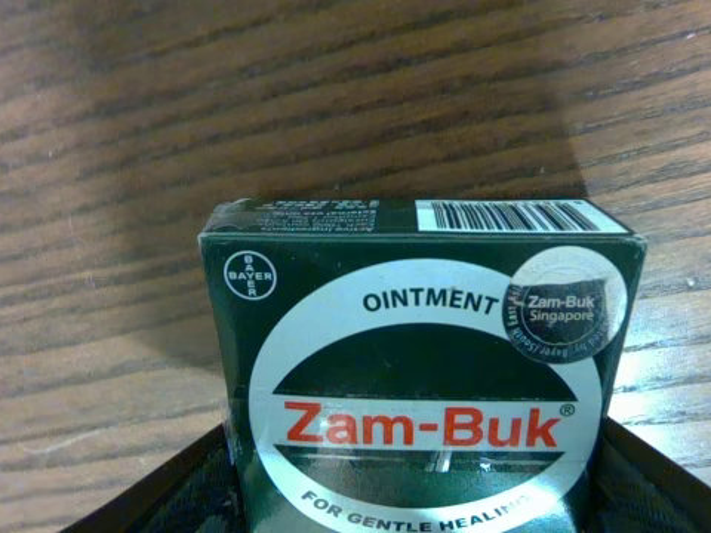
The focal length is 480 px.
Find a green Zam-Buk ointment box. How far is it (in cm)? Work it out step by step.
Position in the image: (421, 317)
Edge pixels: (224, 366), (615, 366)
Size in pixels = 615 - 224 = 391 px
True size ≈ 5.9 cm
Depth = focal length × true size / size in pixels = 480 × 5.9 / 391 = 7.2 cm
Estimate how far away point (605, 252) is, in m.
0.066
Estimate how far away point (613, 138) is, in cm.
8.3
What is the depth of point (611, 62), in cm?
7.9
